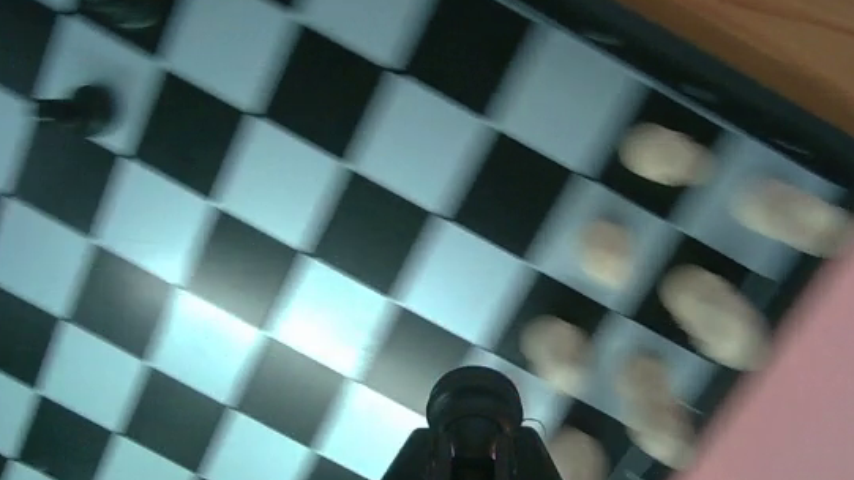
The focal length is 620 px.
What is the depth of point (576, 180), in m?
0.18
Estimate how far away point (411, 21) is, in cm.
17.7
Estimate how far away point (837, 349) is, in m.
0.20
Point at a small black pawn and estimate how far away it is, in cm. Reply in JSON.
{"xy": [87, 111], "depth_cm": 18.5}
